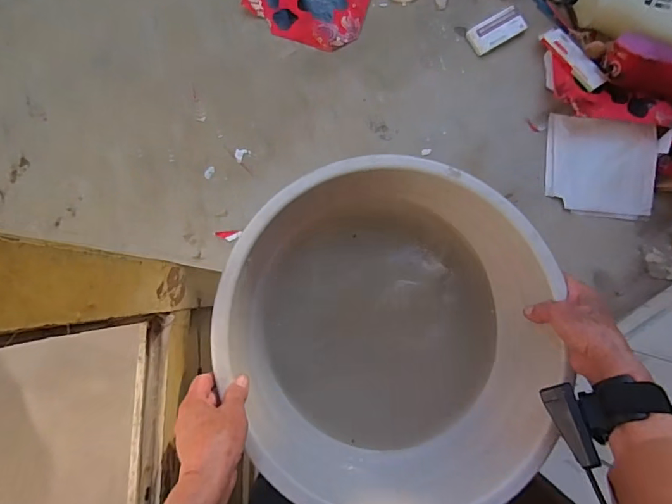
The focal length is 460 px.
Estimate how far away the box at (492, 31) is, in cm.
125.9
